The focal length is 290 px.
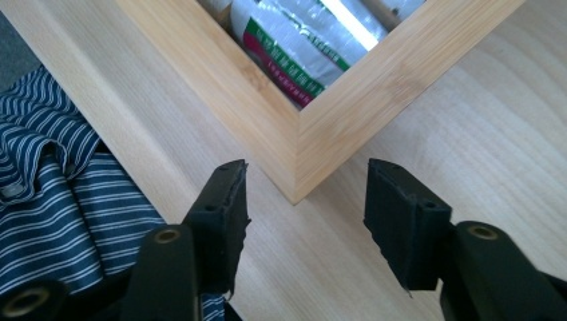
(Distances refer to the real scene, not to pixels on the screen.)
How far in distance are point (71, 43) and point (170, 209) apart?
5.70 inches

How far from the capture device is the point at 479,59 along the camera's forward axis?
18.6 centimetres

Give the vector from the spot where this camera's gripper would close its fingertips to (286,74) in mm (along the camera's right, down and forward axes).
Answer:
(-7, -42, 8)

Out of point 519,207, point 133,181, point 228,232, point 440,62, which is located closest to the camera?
point 228,232

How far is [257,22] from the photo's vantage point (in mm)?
119

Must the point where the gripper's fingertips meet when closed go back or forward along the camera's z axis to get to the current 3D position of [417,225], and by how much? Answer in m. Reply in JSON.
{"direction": "back", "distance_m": 0.042}

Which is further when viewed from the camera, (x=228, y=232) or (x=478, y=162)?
(x=478, y=162)

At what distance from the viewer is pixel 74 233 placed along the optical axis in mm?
194

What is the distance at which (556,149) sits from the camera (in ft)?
0.584

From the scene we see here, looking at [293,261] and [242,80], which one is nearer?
[242,80]

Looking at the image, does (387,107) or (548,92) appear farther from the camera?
(548,92)

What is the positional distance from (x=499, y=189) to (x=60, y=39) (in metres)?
0.320

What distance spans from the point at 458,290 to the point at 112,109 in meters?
0.223

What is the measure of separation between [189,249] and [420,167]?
0.164 meters

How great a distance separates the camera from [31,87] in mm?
289

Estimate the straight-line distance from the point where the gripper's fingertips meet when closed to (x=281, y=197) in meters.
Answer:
0.080

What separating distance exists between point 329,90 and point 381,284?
0.440 feet

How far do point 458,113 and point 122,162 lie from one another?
0.226m

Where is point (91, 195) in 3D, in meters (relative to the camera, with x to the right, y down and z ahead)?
(-0.136, 0.025, 0.205)

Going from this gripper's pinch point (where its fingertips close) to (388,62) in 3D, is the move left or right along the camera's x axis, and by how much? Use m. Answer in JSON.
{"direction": "right", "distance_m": 0.029}

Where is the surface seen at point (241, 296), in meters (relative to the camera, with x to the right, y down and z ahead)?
(-0.027, 0.088, 0.187)

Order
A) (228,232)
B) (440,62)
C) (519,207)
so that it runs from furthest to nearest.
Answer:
(519,207) → (440,62) → (228,232)

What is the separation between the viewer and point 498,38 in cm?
18.6

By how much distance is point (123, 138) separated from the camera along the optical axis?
7.96 inches

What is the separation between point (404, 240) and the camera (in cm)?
7.5

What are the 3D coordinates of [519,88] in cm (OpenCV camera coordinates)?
(15.0, -4.5, 18.3)

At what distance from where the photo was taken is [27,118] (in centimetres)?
24.3
